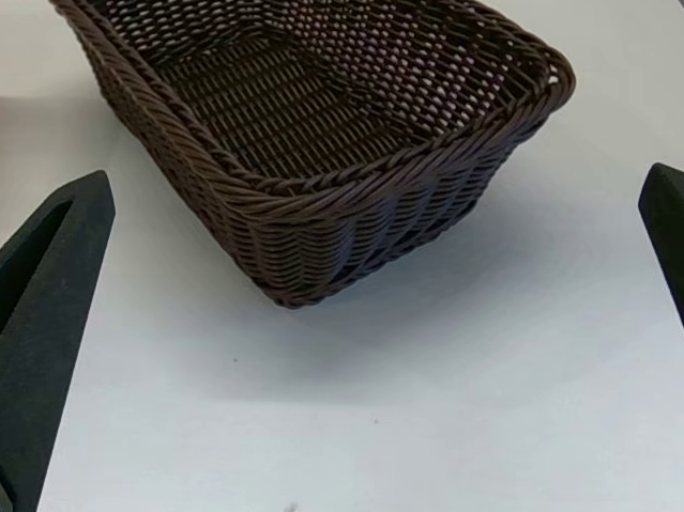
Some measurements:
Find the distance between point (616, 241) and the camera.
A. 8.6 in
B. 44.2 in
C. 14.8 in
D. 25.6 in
C
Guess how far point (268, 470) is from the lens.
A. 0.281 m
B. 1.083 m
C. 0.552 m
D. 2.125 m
A
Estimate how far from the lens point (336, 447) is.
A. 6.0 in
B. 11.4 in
B
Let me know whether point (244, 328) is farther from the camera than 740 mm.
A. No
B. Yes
A
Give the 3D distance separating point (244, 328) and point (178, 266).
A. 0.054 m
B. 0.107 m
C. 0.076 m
A
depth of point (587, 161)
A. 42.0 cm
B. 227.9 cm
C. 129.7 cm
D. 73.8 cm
A
